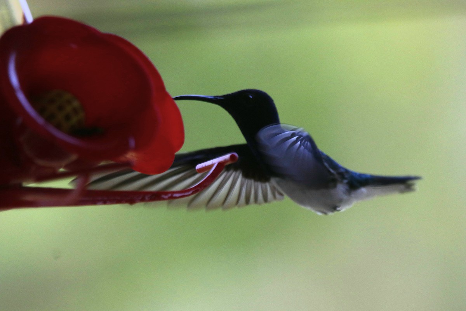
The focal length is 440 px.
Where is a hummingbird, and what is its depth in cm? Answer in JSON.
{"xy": [261, 166], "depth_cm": 15.1}
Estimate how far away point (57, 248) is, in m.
0.180
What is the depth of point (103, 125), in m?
0.100
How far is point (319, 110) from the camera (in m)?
0.202
